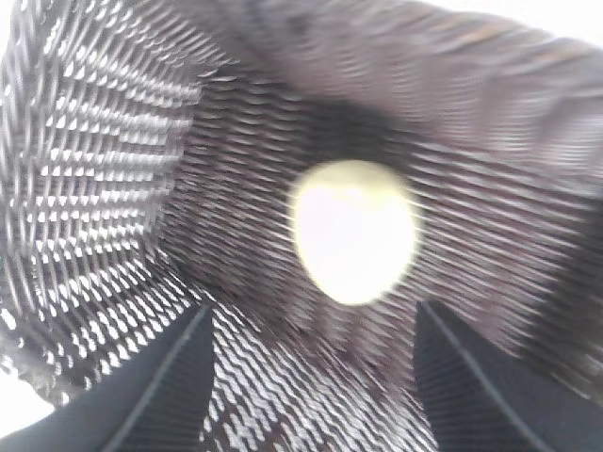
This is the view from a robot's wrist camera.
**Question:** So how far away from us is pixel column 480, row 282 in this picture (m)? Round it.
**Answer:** Roughly 0.20 m.

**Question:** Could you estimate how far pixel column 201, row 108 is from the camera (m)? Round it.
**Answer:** Roughly 0.24 m.

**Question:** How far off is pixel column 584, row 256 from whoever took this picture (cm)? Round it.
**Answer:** Roughly 18 cm.

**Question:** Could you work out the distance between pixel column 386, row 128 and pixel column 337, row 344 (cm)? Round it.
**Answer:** Roughly 10 cm.

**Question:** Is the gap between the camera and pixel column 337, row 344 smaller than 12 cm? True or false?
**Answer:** False.

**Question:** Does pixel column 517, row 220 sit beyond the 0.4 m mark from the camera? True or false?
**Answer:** False.

